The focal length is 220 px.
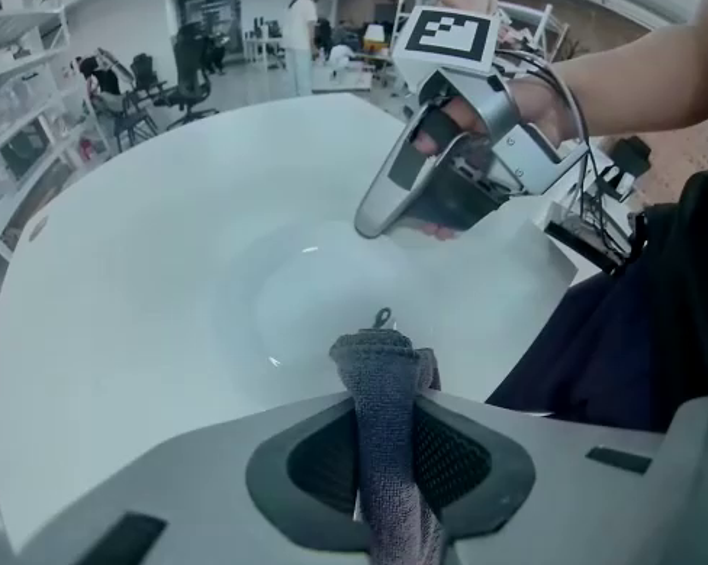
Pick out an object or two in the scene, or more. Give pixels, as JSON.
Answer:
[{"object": "grey cloth", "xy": [385, 404]}]

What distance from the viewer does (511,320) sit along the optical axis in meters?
0.182

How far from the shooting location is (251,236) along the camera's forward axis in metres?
0.208

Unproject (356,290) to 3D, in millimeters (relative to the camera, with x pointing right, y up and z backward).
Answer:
(2, -7, -184)

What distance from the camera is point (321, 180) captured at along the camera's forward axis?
26.5 cm

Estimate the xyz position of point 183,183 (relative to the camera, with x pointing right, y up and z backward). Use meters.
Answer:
(-0.232, 0.132, -0.245)

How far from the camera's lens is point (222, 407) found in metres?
0.131

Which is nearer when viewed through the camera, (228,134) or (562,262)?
(562,262)

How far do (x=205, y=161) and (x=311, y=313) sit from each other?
0.296 m

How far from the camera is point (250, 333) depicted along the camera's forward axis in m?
0.158

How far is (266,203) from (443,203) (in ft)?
0.618

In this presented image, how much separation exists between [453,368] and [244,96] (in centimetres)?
440.6

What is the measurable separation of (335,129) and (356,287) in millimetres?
327

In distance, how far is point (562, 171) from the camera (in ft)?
0.369

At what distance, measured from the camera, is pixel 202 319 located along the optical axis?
16.1 cm

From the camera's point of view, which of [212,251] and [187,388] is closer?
[187,388]

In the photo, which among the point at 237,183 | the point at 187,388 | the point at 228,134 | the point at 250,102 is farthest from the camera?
the point at 250,102

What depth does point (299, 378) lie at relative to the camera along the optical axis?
0.477ft
